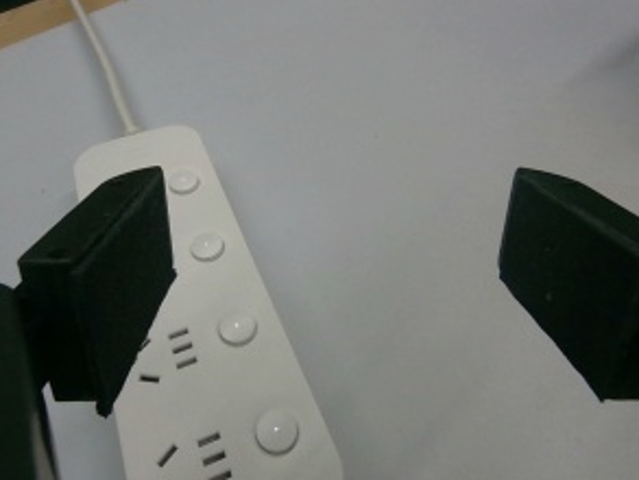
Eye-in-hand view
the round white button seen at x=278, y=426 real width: 1.4 cm.
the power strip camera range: 16.5 cm.
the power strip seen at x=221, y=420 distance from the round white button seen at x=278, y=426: 2.0 cm.
